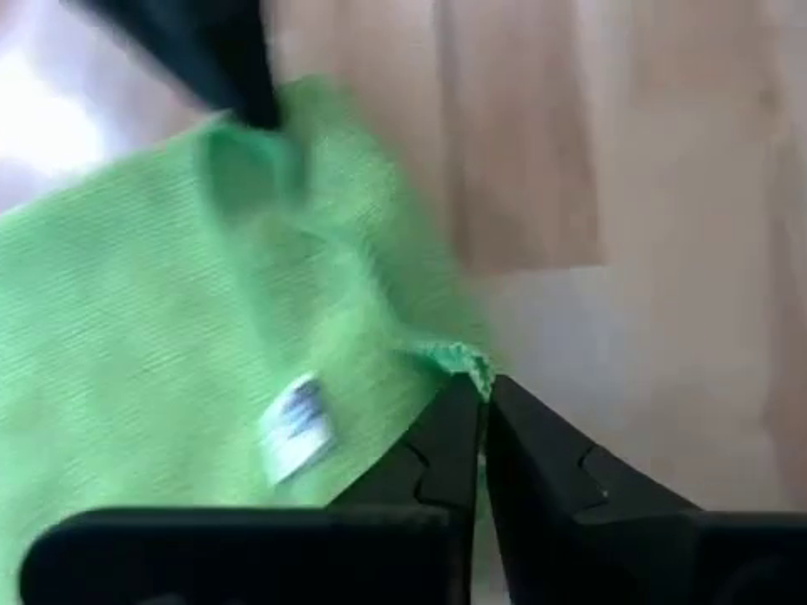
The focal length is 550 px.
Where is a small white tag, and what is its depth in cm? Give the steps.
Location: (295, 426)
Opposite edges: (283, 391), (303, 464)
Span in pixels = √((303 − 283)² + (464 − 391)²) = 76 px
Real span ≈ 1.8 cm
Distance = focal length × real span ÷ span in pixels = 550 × 1.8 ÷ 76 = 13.0 cm
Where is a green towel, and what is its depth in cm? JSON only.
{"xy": [236, 268], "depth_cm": 14.2}
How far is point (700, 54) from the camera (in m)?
0.13
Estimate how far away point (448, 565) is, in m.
0.04
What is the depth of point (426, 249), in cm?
13.5
